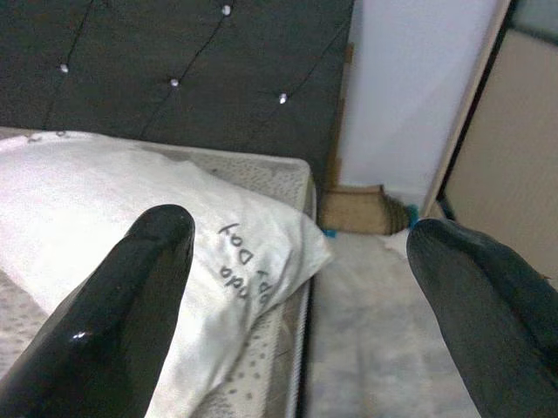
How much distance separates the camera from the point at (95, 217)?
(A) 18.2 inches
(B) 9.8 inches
A
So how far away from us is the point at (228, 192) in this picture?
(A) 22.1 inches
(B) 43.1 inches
A
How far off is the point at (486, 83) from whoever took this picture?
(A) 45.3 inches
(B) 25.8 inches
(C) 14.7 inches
A
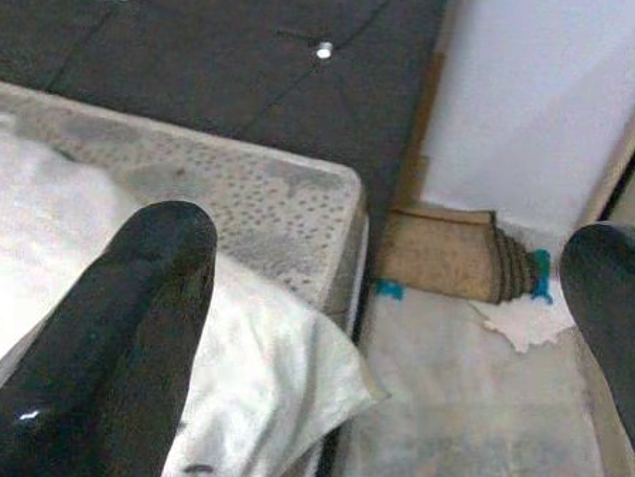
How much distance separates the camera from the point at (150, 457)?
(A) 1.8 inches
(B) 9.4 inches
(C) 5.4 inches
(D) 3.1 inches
D
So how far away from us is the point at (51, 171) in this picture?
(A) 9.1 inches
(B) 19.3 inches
B
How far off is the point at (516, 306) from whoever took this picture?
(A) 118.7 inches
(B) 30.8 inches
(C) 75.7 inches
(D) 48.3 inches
D
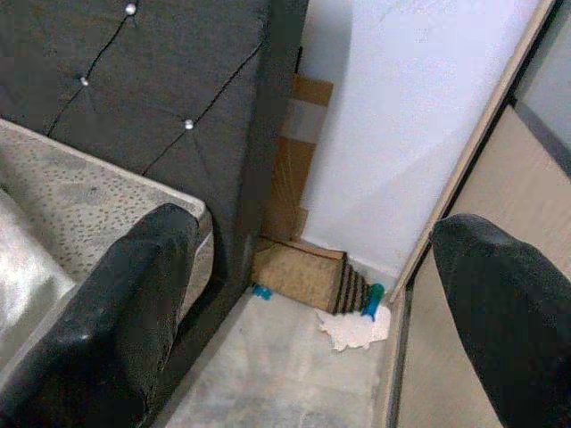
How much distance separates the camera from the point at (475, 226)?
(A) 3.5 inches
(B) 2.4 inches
A
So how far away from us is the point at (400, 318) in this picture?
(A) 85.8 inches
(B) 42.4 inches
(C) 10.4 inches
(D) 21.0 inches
B
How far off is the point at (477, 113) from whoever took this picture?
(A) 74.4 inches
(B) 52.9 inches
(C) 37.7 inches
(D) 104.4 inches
C
